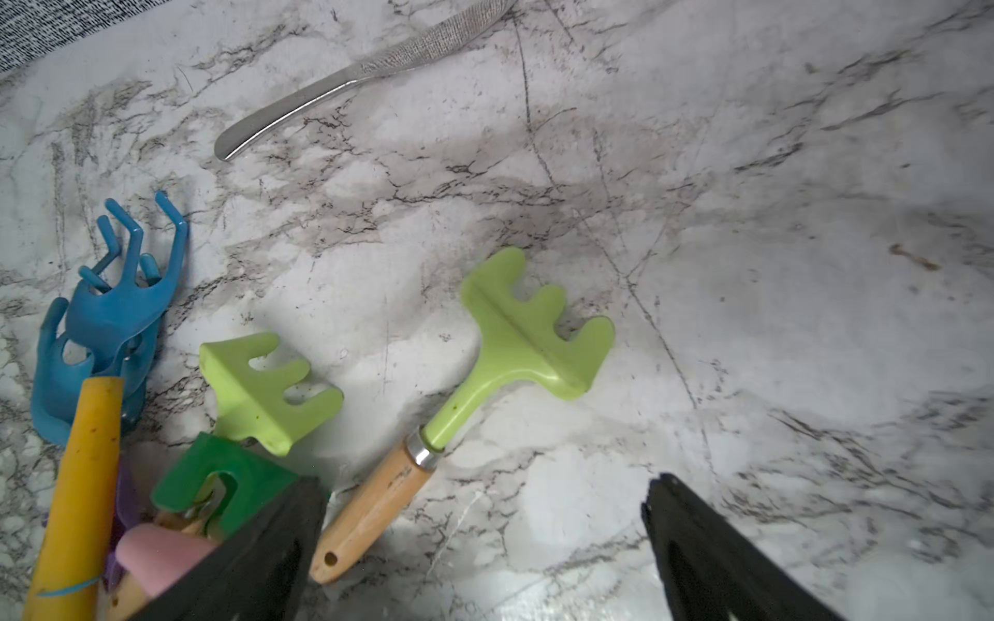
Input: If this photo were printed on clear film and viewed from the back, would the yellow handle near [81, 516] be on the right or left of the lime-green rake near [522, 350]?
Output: Right
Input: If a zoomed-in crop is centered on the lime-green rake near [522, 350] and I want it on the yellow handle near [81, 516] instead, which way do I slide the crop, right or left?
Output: Left
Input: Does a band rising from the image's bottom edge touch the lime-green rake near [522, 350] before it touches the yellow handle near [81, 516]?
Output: No
